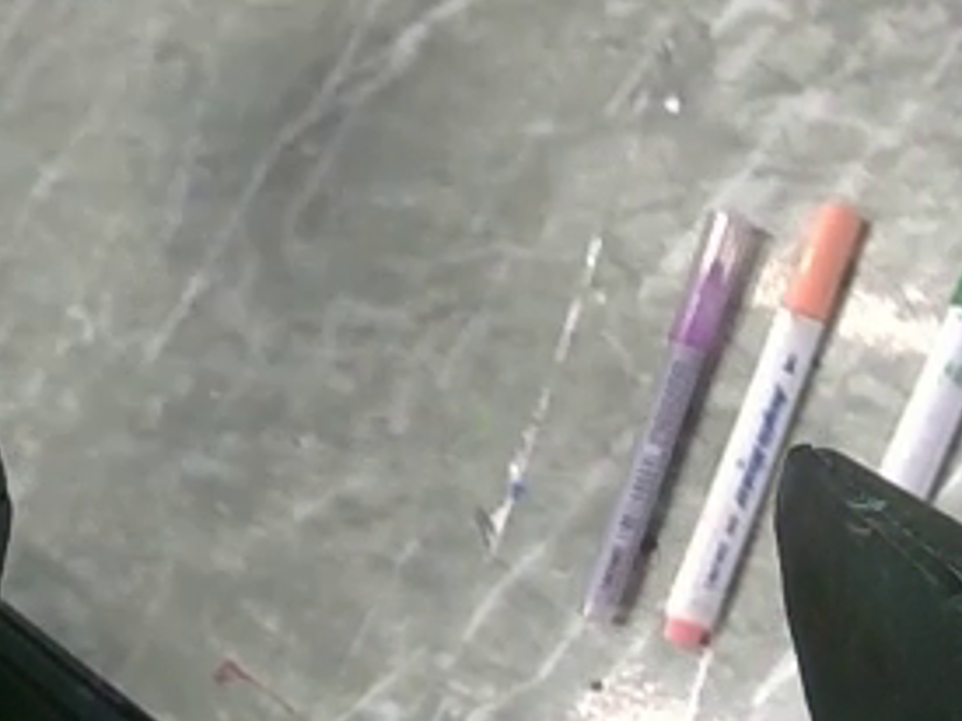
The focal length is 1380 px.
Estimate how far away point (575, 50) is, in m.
0.445
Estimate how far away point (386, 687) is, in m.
0.431
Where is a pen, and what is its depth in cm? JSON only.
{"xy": [837, 229], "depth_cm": 36.1}
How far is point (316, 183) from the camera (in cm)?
51.2
